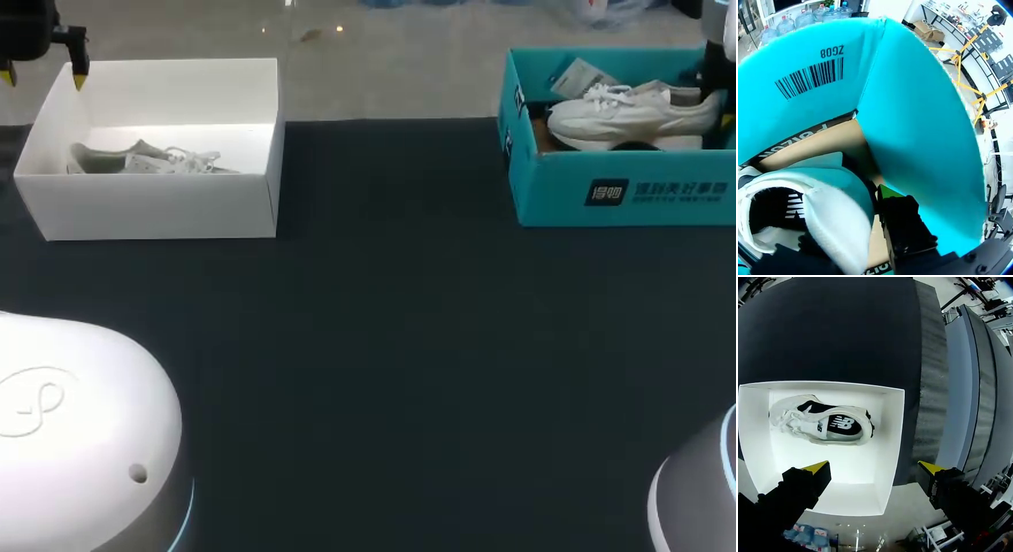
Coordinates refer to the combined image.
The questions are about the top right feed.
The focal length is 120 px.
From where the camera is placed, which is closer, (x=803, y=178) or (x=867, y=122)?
(x=803, y=178)

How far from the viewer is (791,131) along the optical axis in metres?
0.11

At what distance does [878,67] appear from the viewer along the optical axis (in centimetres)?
6.9

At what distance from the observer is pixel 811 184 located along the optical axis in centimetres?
6.5

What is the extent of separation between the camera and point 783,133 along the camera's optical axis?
0.10 meters

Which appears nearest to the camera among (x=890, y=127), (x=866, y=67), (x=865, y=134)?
(x=866, y=67)

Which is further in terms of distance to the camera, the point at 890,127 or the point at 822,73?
the point at 890,127

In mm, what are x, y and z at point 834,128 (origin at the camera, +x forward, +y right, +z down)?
(168, -59, -13)

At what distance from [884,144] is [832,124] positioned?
81 mm

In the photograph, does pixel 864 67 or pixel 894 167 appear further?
pixel 894 167

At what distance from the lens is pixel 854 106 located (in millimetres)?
134

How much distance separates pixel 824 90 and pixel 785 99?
29 millimetres

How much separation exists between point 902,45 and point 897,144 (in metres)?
0.07

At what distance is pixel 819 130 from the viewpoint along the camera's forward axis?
0.16 metres

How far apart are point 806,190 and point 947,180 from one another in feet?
0.28

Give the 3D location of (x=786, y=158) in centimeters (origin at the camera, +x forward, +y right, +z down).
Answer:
(14.2, -13.2, 3.0)

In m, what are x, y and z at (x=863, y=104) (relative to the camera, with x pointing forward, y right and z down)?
(0.121, -0.012, -0.035)

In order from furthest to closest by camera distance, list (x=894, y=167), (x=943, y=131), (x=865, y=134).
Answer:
(x=865, y=134)
(x=894, y=167)
(x=943, y=131)

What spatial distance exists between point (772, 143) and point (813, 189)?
0.314ft

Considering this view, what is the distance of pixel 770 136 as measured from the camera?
0.290 ft

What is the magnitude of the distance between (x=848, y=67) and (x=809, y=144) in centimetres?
13.0

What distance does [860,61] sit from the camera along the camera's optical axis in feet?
0.21

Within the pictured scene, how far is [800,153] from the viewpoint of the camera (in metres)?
0.15
